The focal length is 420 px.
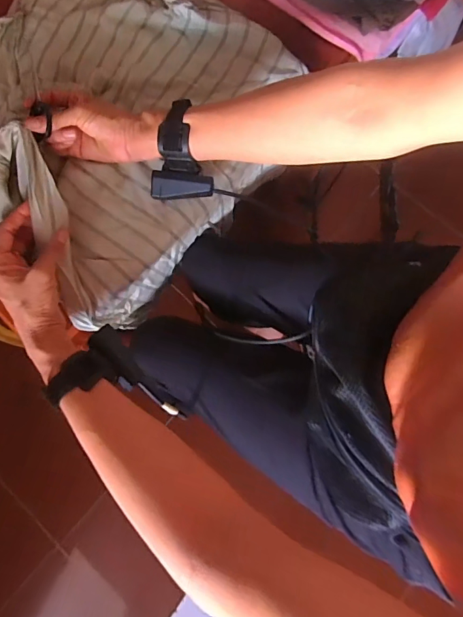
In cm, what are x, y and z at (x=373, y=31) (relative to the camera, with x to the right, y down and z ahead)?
(17.1, -33.7, 49.5)

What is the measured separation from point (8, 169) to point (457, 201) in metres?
0.55

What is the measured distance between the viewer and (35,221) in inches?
17.06

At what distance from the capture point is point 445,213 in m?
0.58

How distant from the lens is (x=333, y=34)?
1.705 feet

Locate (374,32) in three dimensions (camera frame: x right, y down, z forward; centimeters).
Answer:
(17.2, -33.6, 49.5)

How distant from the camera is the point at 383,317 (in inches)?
17.56

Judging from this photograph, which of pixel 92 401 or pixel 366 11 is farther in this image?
pixel 366 11

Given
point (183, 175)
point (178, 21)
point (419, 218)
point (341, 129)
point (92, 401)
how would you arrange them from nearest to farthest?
point (341, 129) < point (92, 401) < point (183, 175) < point (178, 21) < point (419, 218)

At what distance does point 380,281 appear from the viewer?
458 millimetres

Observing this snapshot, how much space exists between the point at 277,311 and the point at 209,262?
11.5 centimetres

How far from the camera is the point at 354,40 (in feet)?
1.68

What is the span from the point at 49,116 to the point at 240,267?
0.31 m

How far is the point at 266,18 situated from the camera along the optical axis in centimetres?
53.3

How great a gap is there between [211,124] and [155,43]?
0.20 metres

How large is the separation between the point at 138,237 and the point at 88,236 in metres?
0.06

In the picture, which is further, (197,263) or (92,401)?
(197,263)

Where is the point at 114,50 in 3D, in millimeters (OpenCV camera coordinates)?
(-152, -339, 496)

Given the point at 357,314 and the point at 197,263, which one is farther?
the point at 197,263

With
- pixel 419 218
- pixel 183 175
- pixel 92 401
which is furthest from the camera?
pixel 419 218

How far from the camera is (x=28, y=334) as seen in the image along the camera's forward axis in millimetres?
401

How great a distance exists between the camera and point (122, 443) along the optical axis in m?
0.36

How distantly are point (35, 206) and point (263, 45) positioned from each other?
0.35 metres
